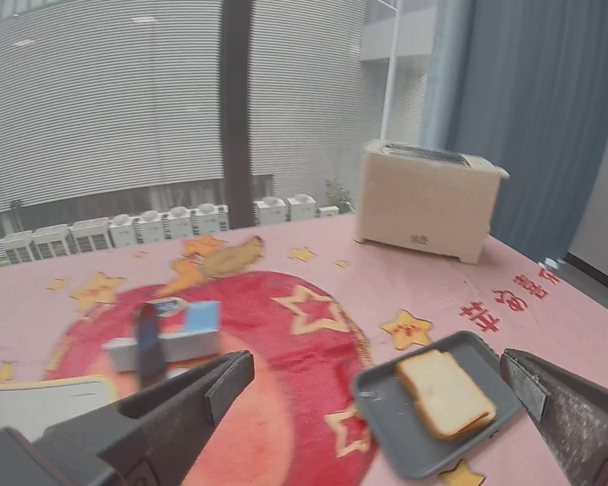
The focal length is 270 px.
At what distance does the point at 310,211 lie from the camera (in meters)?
0.91

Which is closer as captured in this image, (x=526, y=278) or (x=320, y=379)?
(x=320, y=379)

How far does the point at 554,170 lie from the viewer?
940mm

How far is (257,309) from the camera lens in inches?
13.10

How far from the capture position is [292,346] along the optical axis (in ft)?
0.93

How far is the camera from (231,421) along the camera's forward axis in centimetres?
21.5

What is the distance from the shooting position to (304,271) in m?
0.40

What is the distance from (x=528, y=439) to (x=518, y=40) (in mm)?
927

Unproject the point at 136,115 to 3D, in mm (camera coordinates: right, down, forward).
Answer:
(-476, -333, 660)

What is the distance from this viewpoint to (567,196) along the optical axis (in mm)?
1039

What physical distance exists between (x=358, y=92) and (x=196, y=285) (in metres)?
0.71

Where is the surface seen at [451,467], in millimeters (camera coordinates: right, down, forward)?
(106, 186, 159)

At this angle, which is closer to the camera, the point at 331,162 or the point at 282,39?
the point at 282,39

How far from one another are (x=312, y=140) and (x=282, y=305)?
23.70 inches

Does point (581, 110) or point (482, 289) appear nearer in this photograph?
point (482, 289)

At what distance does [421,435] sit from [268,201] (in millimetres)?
737

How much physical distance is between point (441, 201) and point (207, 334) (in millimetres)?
360

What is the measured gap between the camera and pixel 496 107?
584mm

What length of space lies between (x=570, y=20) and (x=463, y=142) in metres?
1.02

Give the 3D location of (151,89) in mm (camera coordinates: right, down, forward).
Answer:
(-430, -398, 636)

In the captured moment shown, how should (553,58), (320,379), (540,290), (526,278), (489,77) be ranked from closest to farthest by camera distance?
(320,379)
(540,290)
(526,278)
(489,77)
(553,58)

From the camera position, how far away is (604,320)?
0.24m

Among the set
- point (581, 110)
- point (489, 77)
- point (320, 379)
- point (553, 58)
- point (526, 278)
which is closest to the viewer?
point (320, 379)
